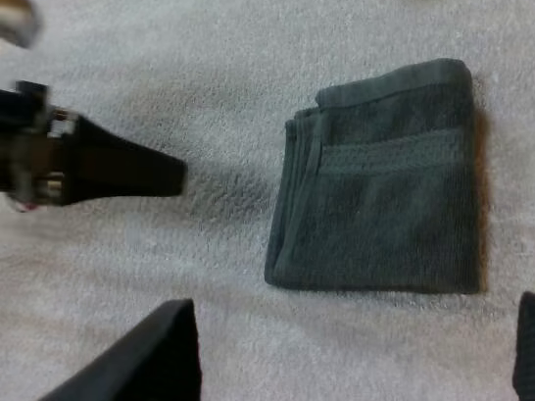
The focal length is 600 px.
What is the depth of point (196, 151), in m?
0.46
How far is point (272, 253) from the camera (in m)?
0.39
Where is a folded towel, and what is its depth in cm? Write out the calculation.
Position in the image: (382, 196)
Opposite edges: (372, 77), (372, 290)
Size in pixels = 290 - 77 = 213 px
Actual size: about 13.5 cm
Depth = focal length * actual size / size in pixels = 600 * 13.5 / 213 = 38.0 cm
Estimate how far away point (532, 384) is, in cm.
10.4
